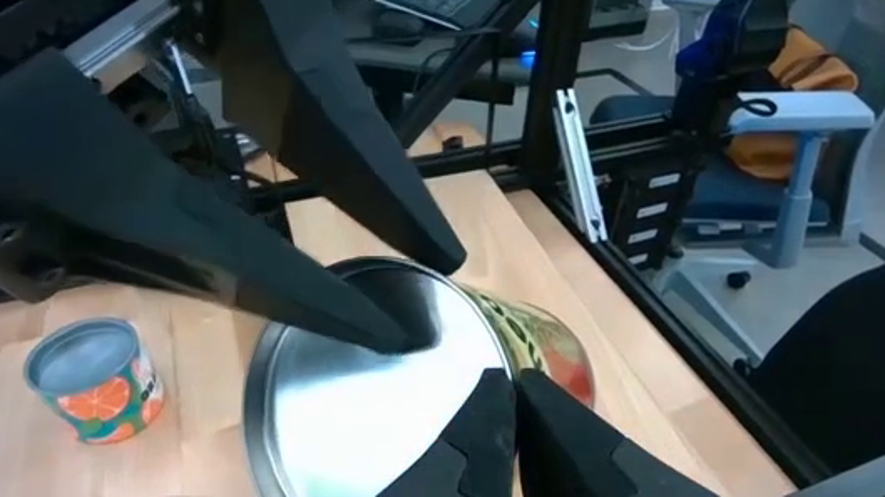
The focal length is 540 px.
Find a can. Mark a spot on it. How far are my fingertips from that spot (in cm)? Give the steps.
Where the fingertips would meet: at (510, 389), depth ≈ 11.0 cm
Can: at (89, 367), depth ≈ 34.0 cm
Forward = object depth − fingertip depth = 34.0 − 11.0 = 23.0 cm
Right of the fingertips ≈ -24.5 cm
Down from the fingertips ≈ 2.7 cm
Distance = √(forward² + right² + down²) = √(23.0² + (-24.5)² + 2.7²) = 33.7 cm
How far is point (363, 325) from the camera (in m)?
0.110
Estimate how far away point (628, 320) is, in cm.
47.1
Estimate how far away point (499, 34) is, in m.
0.459
